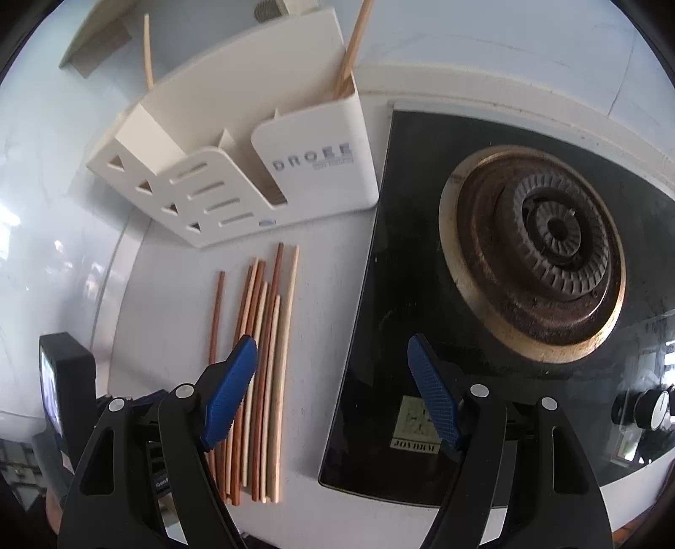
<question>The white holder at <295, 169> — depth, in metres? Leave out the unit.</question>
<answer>0.165</answer>
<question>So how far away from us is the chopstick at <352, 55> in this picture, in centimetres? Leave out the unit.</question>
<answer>11.6</answer>
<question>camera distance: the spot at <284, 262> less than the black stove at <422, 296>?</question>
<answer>no</answer>
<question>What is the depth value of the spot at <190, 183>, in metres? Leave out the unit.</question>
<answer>0.162</answer>
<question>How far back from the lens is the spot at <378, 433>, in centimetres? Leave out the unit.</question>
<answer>15.7</answer>
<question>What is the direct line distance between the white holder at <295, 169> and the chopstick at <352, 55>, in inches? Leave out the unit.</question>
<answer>3.5</answer>
